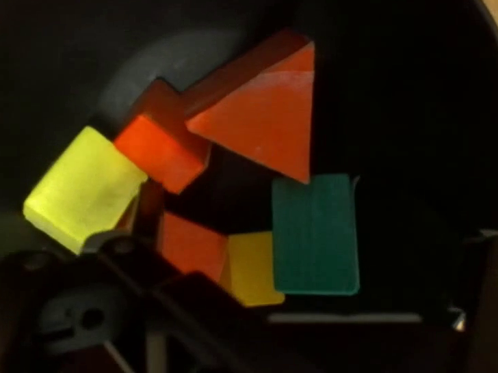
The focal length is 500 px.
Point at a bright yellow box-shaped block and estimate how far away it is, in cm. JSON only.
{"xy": [86, 188], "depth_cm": 16.6}
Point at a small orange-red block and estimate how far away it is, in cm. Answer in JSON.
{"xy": [166, 149], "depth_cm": 16.3}
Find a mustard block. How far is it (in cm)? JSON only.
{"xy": [254, 271], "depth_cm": 18.9}
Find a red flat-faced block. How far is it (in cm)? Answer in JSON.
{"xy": [191, 246], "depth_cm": 17.8}
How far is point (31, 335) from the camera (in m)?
0.090
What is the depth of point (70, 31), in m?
0.162
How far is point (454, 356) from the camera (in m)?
0.084
